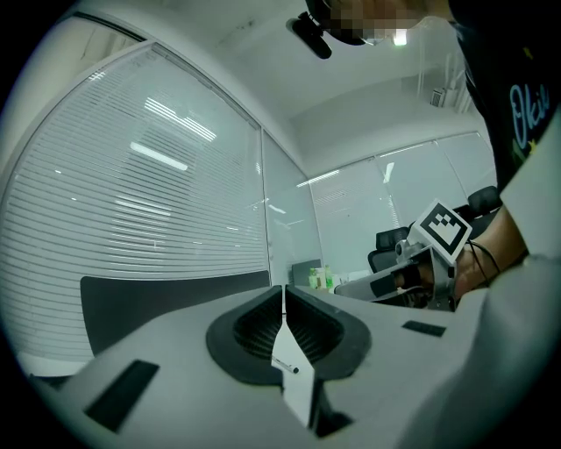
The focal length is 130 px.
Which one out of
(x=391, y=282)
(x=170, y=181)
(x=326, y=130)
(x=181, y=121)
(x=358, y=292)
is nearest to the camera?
(x=391, y=282)

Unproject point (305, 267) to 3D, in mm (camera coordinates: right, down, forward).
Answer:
(213, 438, 1200)

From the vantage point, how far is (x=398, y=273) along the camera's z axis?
0.369ft

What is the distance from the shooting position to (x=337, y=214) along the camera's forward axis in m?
1.895

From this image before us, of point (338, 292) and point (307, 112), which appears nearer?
point (338, 292)

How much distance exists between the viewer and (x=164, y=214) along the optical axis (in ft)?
1.258

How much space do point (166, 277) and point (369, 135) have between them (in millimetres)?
2768

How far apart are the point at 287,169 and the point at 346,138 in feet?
4.330

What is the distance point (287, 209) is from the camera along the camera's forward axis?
124.3 cm

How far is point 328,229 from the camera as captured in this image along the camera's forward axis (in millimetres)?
1924

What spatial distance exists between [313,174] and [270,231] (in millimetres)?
1570

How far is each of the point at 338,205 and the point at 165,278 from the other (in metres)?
2.042

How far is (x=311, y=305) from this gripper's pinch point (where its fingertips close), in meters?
0.042

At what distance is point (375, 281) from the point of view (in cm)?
12.2

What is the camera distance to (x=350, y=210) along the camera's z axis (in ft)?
5.931

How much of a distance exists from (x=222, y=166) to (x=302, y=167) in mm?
1633

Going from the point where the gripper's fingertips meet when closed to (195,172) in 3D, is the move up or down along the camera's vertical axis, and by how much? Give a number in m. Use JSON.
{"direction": "up", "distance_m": 0.280}

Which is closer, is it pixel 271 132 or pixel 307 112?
pixel 271 132

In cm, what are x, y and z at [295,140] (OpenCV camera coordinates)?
(24.2, -150.3, 225.2)

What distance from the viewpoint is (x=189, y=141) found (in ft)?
1.705

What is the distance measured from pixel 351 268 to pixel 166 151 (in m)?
2.130

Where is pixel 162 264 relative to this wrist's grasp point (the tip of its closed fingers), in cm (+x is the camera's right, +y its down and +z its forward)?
(-41.1, 9.3, 23.0)

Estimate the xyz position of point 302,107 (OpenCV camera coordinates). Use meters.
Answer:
(0.398, -2.271, 2.149)

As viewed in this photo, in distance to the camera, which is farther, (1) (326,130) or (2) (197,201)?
(1) (326,130)

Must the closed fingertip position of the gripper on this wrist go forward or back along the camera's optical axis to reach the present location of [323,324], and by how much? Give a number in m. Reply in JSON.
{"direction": "back", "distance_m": 0.052}

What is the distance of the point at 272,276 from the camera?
811mm

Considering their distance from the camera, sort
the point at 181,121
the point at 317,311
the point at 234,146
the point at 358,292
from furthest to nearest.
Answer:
the point at 234,146 > the point at 181,121 > the point at 358,292 > the point at 317,311
